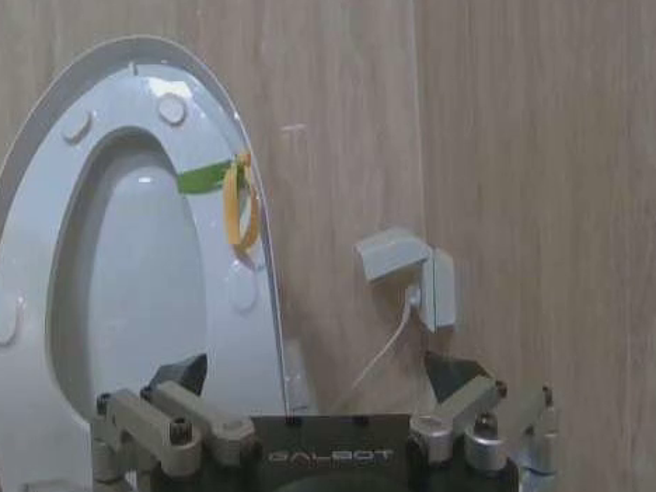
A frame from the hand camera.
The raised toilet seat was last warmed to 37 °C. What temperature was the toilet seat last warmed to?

37 °C

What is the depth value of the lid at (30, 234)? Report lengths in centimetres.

Approximately 59.3 cm.

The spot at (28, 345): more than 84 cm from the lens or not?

Nope.

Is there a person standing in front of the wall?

No, there is no person in view.

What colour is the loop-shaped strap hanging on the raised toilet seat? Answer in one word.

Yellow

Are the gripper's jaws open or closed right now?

They are open.

